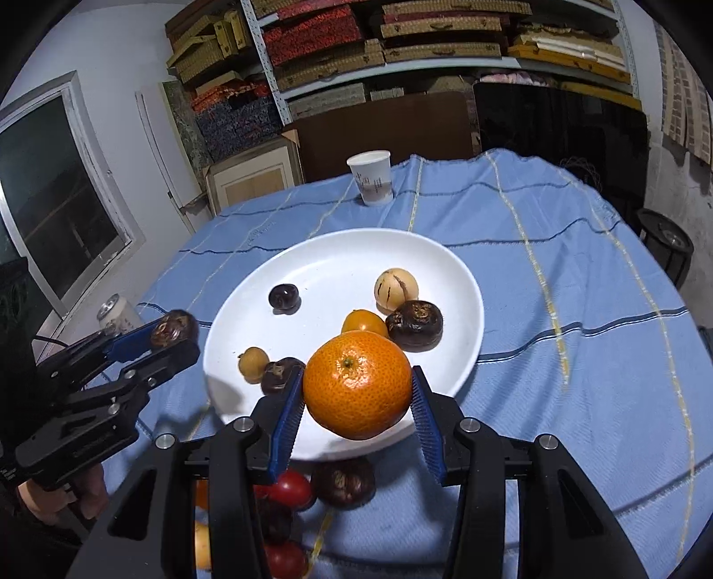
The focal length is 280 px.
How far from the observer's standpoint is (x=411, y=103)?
3.175 feet

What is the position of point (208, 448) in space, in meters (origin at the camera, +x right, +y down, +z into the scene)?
(-0.046, 0.044, 0.066)

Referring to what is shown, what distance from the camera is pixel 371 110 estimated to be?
103.0 cm

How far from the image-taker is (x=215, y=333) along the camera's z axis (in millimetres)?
251

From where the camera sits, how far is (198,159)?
132.3 cm

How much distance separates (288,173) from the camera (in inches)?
49.06

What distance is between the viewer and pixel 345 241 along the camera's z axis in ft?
1.05

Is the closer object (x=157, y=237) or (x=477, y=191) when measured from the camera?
(x=477, y=191)

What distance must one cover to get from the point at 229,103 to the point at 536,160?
158.8 cm

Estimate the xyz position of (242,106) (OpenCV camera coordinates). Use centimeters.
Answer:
(-65.5, -111.8, 115.4)

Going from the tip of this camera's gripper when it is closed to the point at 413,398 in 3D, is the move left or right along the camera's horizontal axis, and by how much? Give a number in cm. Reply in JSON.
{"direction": "right", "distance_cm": 2.1}

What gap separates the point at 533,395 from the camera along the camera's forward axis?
0.515 ft

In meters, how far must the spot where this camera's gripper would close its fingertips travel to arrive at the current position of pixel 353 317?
0.09

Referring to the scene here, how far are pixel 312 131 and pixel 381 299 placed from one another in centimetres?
125.4

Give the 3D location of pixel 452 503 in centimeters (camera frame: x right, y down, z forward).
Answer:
(5.8, 12.4, 12.9)

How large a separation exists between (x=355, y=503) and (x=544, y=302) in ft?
0.74

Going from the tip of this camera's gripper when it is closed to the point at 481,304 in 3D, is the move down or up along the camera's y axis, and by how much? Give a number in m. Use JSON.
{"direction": "up", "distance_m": 0.036}

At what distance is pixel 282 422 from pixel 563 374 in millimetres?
189

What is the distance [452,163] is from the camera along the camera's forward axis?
0.51m

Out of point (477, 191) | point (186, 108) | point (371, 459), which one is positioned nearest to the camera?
point (371, 459)

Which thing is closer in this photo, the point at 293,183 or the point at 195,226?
the point at 293,183

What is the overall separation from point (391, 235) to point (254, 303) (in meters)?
0.17

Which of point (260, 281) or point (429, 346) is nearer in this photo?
point (429, 346)

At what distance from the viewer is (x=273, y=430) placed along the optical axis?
0.07 m

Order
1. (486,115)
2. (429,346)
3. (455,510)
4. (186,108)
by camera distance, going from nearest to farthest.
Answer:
(455,510) → (429,346) → (486,115) → (186,108)

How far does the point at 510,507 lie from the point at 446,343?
0.444 ft

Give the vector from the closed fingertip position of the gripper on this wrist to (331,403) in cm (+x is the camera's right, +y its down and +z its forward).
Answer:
(-1.1, 0.1, -3.2)
